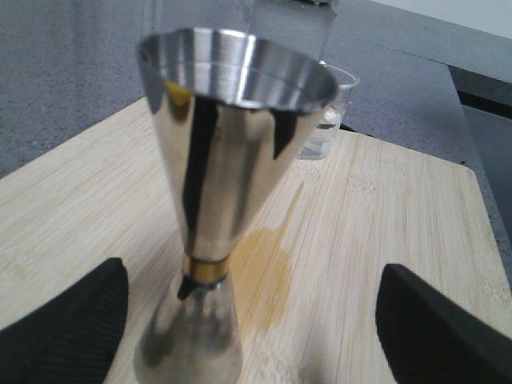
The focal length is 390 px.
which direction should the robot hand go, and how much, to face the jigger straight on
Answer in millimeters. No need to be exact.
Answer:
Correction is 9 millimetres left and 59 millimetres up.
